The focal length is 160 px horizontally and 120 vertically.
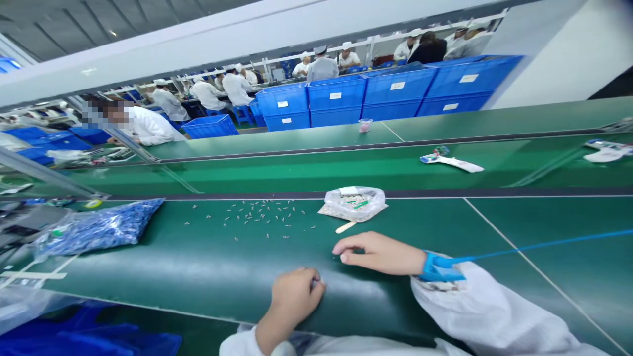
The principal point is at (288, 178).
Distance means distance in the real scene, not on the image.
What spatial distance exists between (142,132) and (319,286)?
1.665 metres

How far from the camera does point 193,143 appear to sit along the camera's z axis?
1.508m

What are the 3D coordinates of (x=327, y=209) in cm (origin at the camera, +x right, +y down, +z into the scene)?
(10.9, 11.6, 43.6)

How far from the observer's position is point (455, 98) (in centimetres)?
154.0

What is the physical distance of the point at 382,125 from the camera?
0.880m

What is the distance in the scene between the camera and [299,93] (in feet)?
5.126

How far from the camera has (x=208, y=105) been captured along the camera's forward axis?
3.346m

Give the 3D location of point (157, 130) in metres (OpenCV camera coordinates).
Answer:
(-1.010, -0.489, 1.202)

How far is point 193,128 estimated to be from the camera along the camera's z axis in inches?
79.02

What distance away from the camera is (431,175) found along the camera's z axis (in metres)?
0.594

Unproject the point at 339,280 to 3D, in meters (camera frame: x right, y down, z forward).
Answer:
(0.104, 0.275, 0.319)

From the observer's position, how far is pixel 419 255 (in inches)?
8.34

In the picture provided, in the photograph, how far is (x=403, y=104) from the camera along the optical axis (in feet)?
5.284
